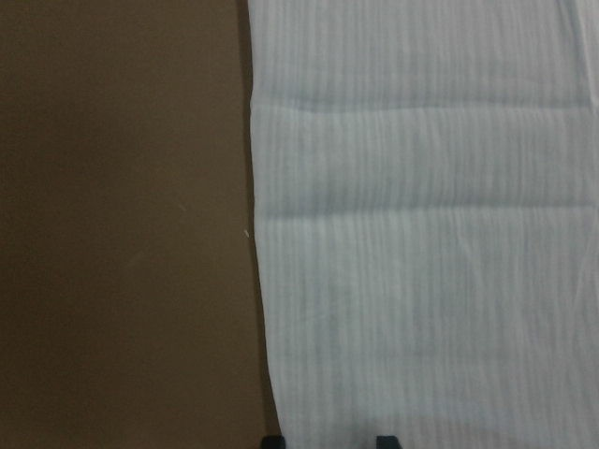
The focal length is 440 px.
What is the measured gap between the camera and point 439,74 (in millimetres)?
177

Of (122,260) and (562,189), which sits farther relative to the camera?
(562,189)

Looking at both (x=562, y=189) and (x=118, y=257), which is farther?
(x=562, y=189)

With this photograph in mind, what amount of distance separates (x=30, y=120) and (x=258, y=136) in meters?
0.082

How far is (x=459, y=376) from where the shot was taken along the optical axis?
164 mm

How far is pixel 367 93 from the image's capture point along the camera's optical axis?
17.2cm

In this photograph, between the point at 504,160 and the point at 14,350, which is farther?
the point at 504,160

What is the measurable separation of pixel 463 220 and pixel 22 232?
0.163 metres

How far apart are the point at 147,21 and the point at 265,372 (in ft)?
0.457

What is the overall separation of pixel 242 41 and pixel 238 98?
2.3 cm

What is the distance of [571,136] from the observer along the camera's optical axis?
0.180 meters

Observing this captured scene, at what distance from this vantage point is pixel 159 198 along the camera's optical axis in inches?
6.25

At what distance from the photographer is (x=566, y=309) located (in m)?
0.173

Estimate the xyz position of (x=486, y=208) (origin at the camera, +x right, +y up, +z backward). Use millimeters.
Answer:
(74, 8, -173)

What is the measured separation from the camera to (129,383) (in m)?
0.151

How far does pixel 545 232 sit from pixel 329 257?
3.49 inches

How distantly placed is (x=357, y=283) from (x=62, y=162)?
116 millimetres

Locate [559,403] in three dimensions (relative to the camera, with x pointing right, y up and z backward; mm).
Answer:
(101, -69, -168)

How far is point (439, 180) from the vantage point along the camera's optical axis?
17.2 cm

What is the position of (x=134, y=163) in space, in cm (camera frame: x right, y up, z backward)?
(-6.1, 2.3, -15.9)

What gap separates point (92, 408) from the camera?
14.8 cm
